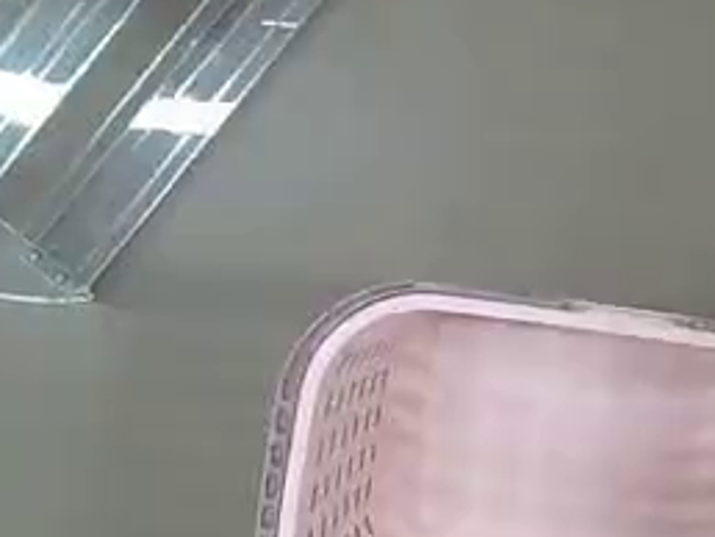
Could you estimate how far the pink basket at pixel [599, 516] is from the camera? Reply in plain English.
Its depth is about 637mm.
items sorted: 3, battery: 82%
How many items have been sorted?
3 items have been sorted.
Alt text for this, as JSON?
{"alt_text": "A pink perforated basket on a grey surface, with a clear plastic object in the upper left"}
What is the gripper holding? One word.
Nothing
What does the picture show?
Part of a pink basket with slotted sides sits on a plain grey surface, with a shiny transparent object at the upper left.
